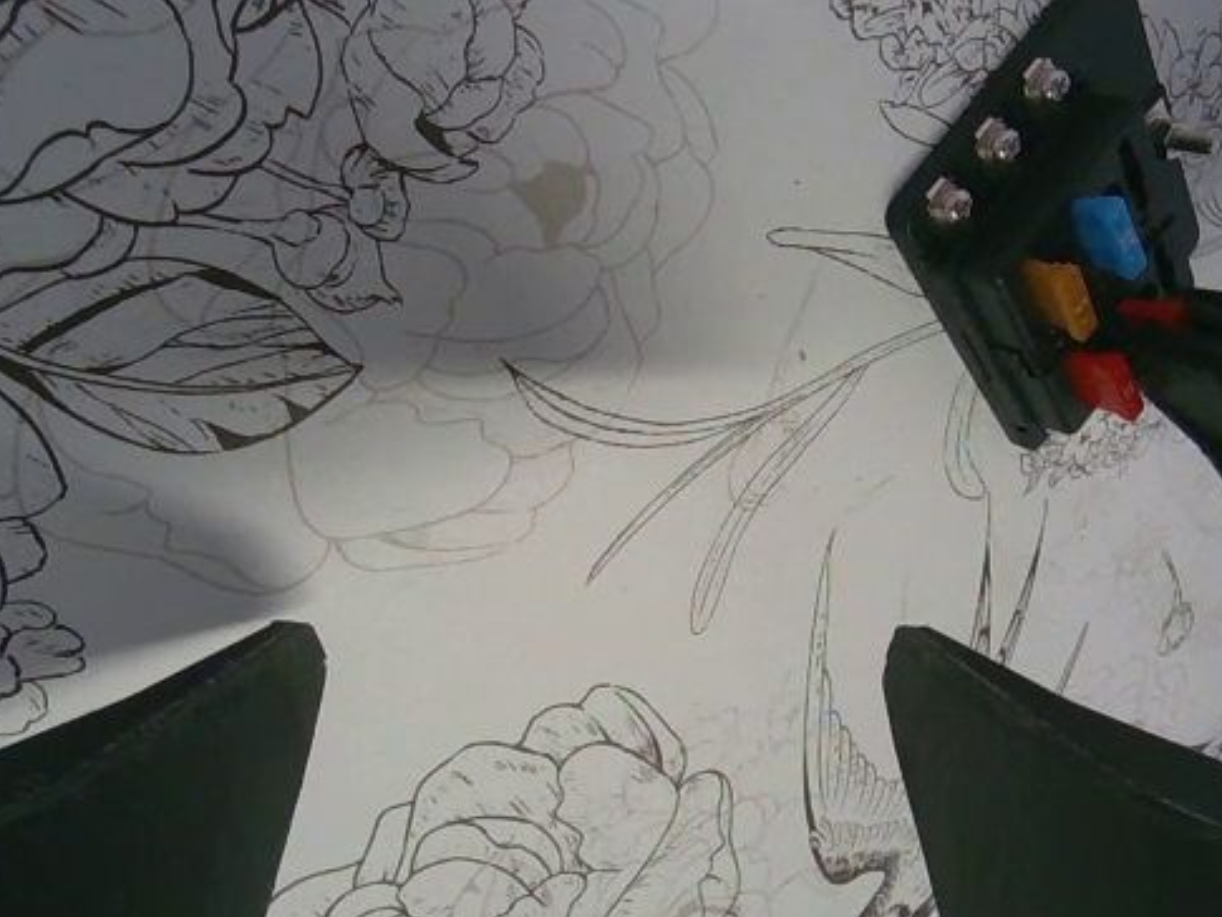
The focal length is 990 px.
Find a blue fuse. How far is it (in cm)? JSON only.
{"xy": [1107, 233], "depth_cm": 18.8}
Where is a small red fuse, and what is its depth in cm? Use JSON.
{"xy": [1102, 376], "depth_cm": 20.6}
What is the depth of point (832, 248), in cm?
18.9
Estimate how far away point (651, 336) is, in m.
0.18
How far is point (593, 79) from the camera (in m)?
0.15
